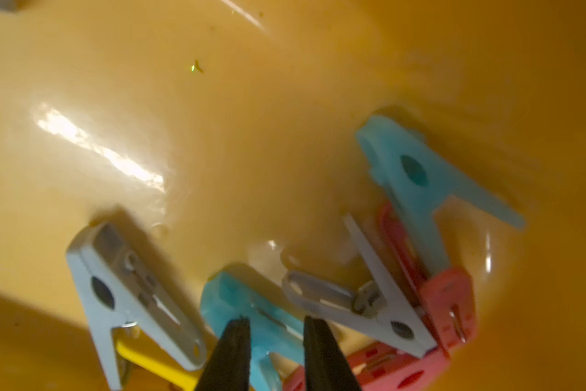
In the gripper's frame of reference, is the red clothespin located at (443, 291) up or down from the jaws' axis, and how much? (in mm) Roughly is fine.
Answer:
Up 13 mm.
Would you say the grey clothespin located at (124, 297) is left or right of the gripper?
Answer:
Left.
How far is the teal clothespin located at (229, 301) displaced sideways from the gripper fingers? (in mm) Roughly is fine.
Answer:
Left 16 mm.
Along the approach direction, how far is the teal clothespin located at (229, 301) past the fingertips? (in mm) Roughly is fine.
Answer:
Approximately 7 mm.
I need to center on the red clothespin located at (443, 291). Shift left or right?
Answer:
Right.
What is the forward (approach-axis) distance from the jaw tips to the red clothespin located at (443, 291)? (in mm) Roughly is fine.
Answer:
Approximately 6 mm.
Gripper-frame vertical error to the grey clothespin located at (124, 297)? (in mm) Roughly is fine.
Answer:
Up 16 mm.
